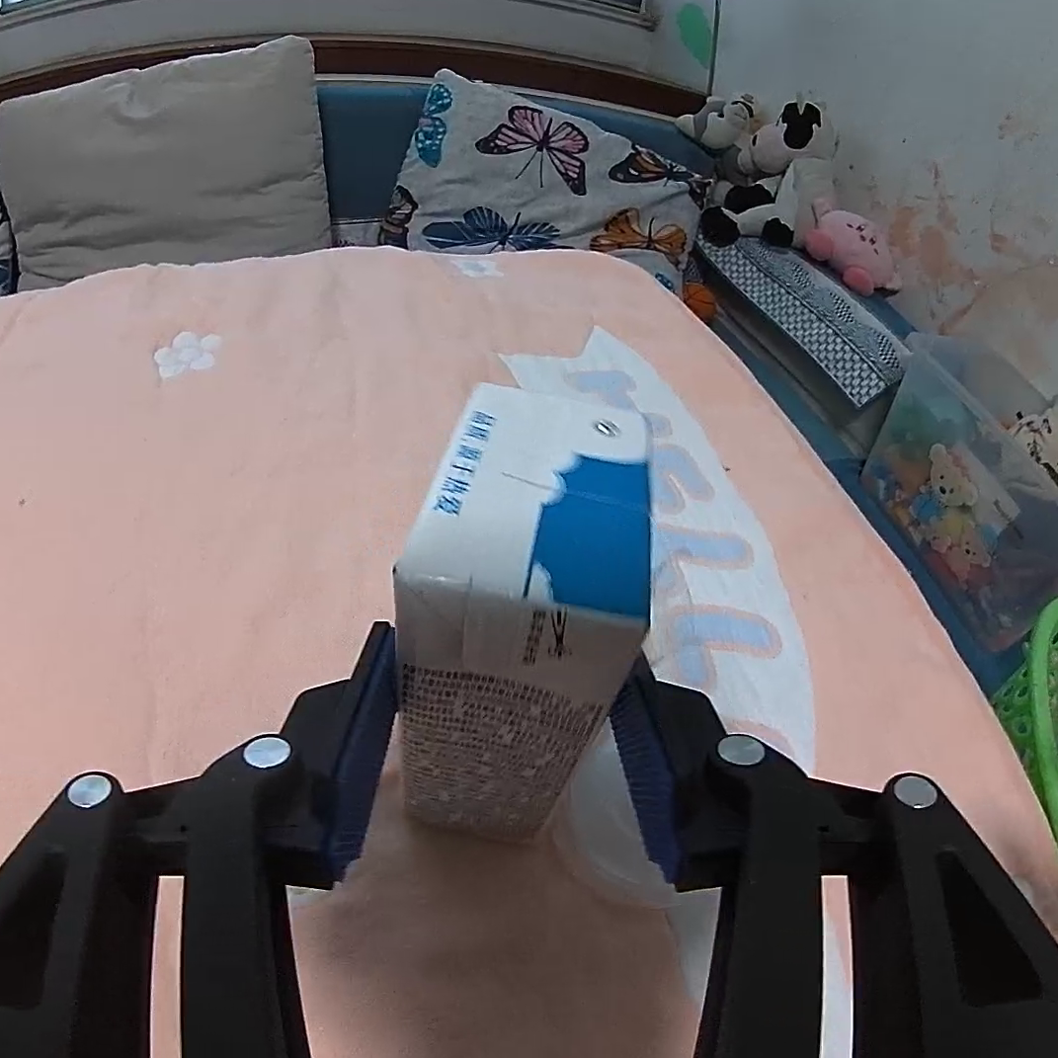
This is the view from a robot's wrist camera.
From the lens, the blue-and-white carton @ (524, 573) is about 93 mm away.
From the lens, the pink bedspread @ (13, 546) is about 194 mm away.
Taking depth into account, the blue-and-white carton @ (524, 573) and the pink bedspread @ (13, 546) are 229 mm apart.
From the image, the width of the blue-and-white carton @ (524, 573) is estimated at 39 mm.
